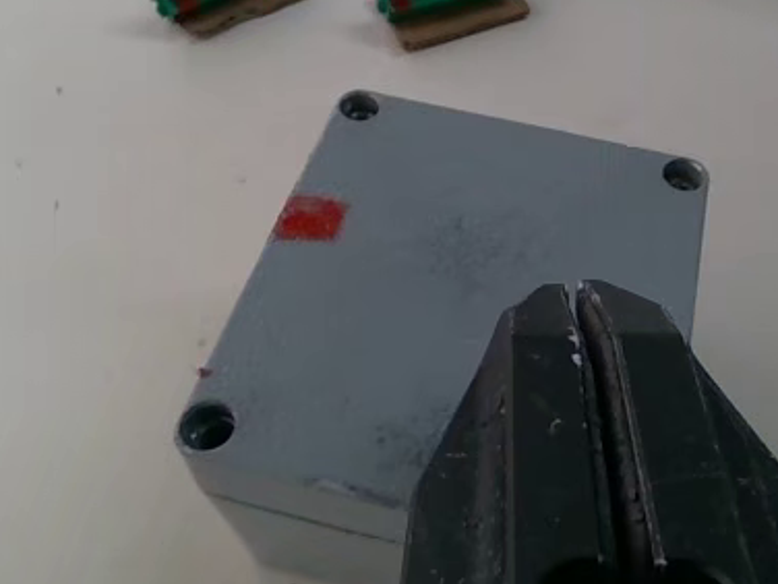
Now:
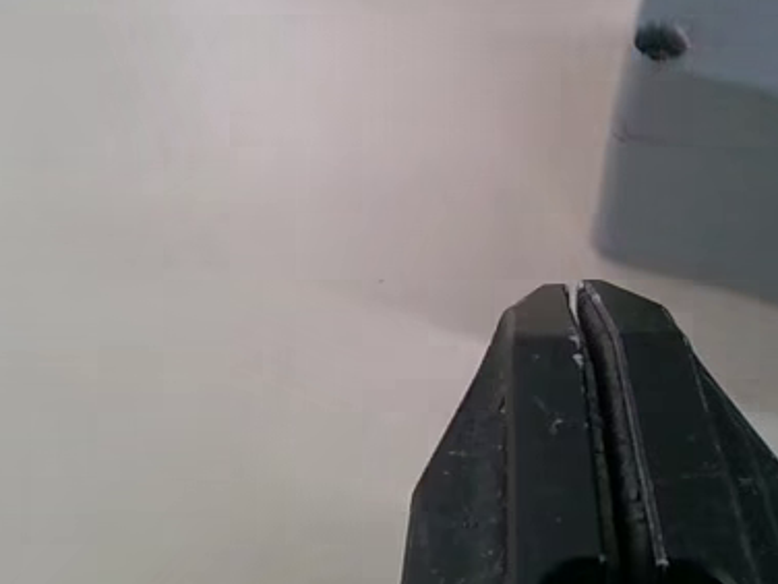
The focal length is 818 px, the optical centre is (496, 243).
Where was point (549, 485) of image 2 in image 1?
on the gripper
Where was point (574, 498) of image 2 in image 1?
on the gripper
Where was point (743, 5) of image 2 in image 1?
[308, 320]
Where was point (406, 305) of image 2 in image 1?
out of view
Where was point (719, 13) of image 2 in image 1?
[281, 333]
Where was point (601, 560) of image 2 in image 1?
on the gripper
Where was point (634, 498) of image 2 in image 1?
on the gripper
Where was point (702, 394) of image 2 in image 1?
on the gripper
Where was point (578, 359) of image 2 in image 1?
on the gripper
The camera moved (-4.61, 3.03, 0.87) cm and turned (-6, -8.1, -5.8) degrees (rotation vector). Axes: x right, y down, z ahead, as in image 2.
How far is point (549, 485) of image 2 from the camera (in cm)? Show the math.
In image 1: it moves with the camera, so can't triangulate
Estimated depth ≈ 6.1 cm
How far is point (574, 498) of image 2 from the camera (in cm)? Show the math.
In image 1: it moves with the camera, so can't triangulate
Estimated depth ≈ 6.0 cm
